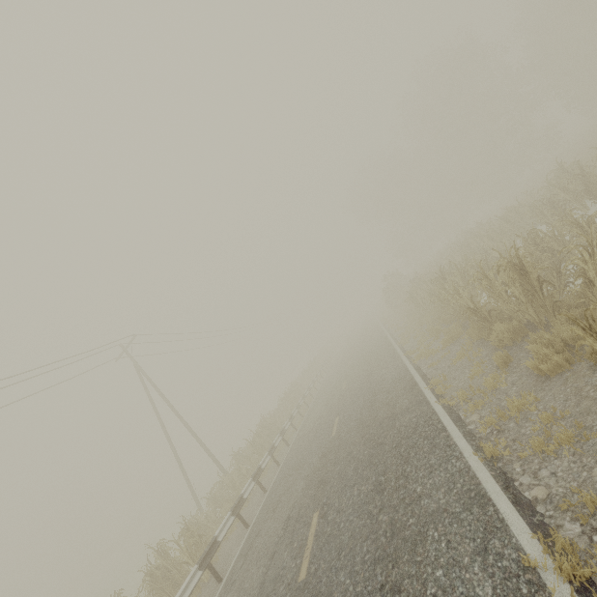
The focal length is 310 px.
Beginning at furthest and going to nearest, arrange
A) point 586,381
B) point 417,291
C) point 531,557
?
point 417,291 > point 586,381 > point 531,557

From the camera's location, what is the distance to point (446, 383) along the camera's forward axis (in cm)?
835

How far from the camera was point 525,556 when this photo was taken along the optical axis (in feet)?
9.58

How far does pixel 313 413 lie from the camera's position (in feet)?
58.4

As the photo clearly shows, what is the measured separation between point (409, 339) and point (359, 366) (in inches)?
154

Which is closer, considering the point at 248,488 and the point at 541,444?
the point at 541,444

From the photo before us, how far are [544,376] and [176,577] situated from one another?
12.6 metres

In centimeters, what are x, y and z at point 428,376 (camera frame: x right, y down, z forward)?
(407, 243, 967)

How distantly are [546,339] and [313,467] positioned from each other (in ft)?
24.4

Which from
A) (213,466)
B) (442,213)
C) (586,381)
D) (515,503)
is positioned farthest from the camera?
(213,466)

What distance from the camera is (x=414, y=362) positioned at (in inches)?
455

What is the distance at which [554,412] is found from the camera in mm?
4668

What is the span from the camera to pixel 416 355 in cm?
1180

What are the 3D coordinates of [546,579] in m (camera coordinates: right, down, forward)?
(2.28, 2.58, 2.84)

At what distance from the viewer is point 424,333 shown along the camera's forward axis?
47.0ft

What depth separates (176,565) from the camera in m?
10.5

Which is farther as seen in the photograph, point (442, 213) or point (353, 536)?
point (442, 213)

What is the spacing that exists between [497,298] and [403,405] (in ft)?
12.5

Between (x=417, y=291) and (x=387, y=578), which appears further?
(x=417, y=291)
